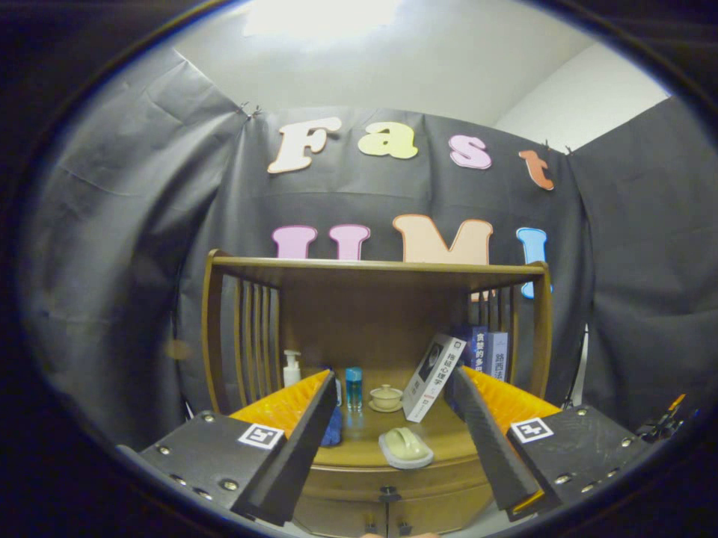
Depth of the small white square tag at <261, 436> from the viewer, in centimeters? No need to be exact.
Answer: 6 cm
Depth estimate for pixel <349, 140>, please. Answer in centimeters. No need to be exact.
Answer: 91 cm
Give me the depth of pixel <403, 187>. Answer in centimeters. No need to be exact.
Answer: 83 cm
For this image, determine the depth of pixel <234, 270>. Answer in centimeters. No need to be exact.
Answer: 38 cm
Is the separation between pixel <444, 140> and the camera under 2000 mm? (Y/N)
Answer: Y
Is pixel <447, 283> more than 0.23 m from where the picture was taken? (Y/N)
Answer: Y
